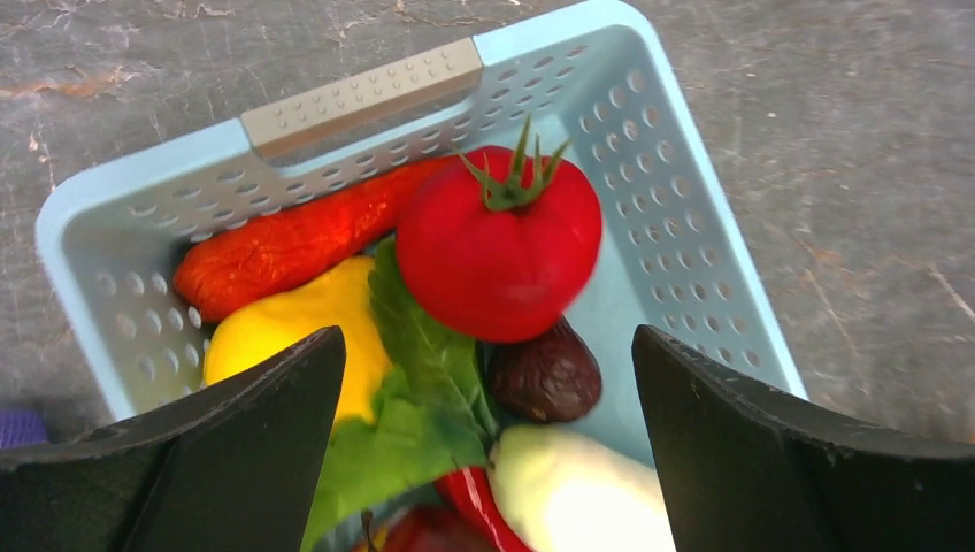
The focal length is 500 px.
Reading this photo right to left, which comes first, the glossy round red toy tomato @ (499, 230) or the carrot?
Answer: the glossy round red toy tomato
To centre the carrot in the shot, which way should the camera pan, left or right?
Answer: left
